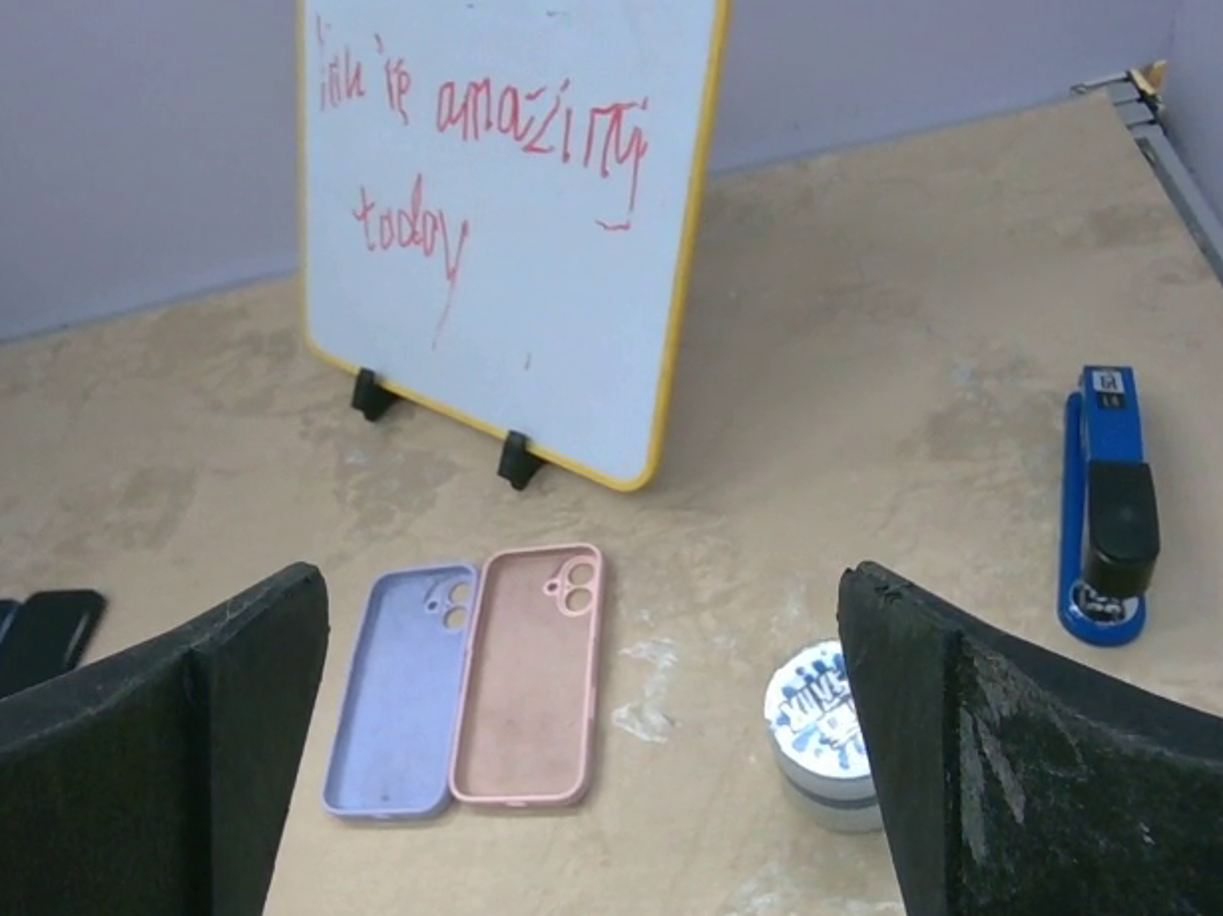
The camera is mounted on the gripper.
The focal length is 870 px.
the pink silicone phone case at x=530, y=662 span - 15.3 cm
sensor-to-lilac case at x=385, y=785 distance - 46.8 cm
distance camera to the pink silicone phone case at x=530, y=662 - 48.8 cm
